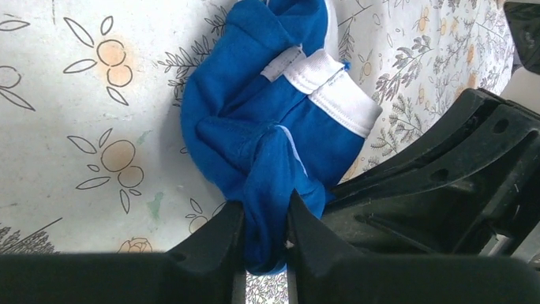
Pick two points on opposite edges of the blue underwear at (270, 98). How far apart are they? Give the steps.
Actual span: about 10.0 cm
Edges: (232, 9), (321, 215)
Span in the image = sqrt((321 - 232)^2 + (215 - 9)^2) = 224 px
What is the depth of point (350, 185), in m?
0.18
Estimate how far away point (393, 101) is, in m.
0.27
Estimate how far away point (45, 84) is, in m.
0.10
